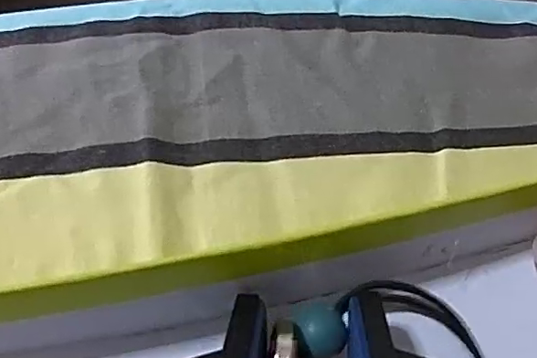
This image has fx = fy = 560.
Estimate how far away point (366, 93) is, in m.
0.18
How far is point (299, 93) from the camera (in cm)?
17.7
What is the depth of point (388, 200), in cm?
16.3
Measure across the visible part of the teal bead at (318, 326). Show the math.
True size ≈ 1.4 cm
Edge pixels: (307, 303), (334, 356)
Size in pixels = √((334 − 307)² + (356 − 303)²) = 59 px
